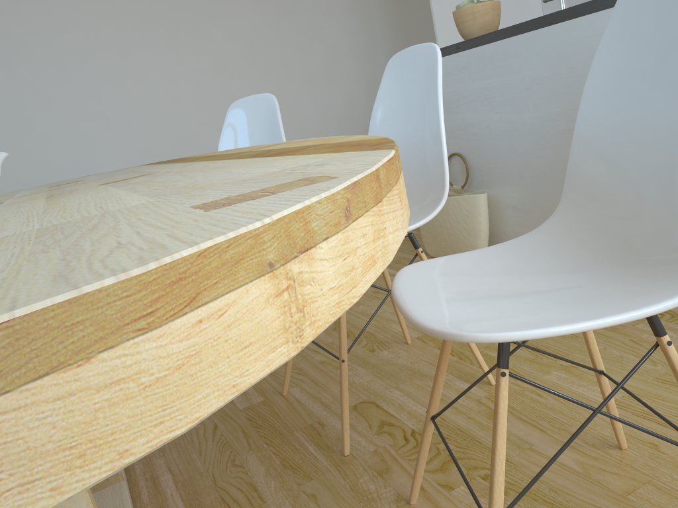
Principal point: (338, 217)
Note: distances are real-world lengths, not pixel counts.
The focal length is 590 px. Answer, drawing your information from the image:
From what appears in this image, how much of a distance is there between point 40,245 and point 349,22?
5.05m

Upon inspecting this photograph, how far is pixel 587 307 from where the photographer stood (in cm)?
76

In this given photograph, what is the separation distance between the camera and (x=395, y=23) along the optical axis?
529 cm

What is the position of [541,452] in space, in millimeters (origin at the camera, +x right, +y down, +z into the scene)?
(421, 491, 1218)

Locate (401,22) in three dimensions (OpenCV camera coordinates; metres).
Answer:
(0.57, -1.76, 5.32)

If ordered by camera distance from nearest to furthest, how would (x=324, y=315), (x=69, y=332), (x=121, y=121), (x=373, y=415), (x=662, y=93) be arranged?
(x=69, y=332)
(x=324, y=315)
(x=662, y=93)
(x=373, y=415)
(x=121, y=121)

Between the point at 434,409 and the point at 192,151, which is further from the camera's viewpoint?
the point at 192,151

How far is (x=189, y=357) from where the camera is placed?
0.23 meters

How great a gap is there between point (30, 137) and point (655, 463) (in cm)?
418

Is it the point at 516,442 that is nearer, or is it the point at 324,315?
the point at 324,315

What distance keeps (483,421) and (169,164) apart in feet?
3.19

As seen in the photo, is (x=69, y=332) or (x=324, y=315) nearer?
(x=69, y=332)

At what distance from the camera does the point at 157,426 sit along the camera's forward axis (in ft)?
0.71

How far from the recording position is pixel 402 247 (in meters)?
3.14

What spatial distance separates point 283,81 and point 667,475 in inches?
167

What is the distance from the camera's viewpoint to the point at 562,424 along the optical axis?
4.26 ft

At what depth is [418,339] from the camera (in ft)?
6.27

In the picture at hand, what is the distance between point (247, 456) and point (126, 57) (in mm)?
3644

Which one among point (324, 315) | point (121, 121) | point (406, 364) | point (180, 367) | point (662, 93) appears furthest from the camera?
point (121, 121)

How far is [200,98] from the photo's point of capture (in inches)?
180

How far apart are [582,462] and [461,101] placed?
1.68m

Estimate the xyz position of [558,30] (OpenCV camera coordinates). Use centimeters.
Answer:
(74, -63, 198)

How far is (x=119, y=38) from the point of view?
169 inches
